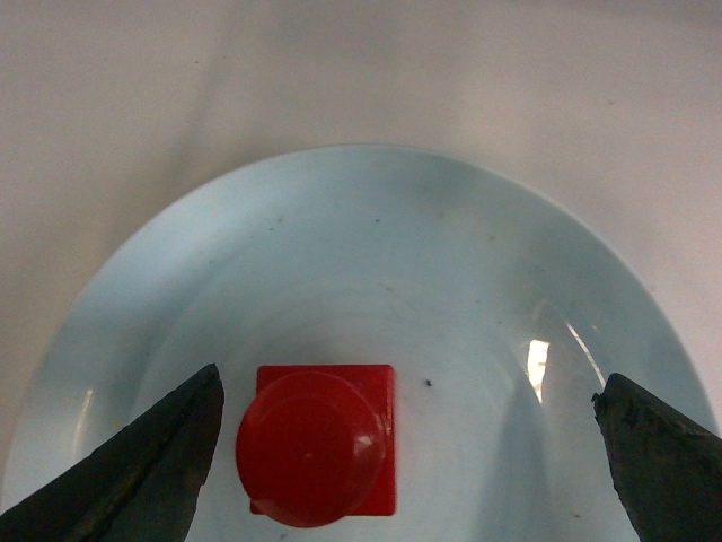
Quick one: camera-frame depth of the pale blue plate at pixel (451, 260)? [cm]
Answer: I'd say 14.0 centimeters.
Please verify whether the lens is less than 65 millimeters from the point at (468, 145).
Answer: Nope
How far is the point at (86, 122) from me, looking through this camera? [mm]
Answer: 166 millimeters or so.
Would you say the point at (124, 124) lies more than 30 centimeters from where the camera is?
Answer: Nope
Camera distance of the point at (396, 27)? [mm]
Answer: The point at (396, 27) sits about 168 millimeters away.
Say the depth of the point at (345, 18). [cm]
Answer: 17.0 centimeters or so.
